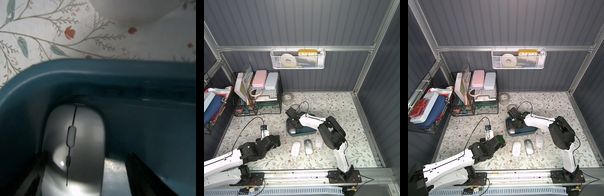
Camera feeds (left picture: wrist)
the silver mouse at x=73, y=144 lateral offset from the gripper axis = 0.011 meters left.
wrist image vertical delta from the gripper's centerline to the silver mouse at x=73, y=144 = 0.016 meters up.
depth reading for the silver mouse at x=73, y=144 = 0.088 meters.
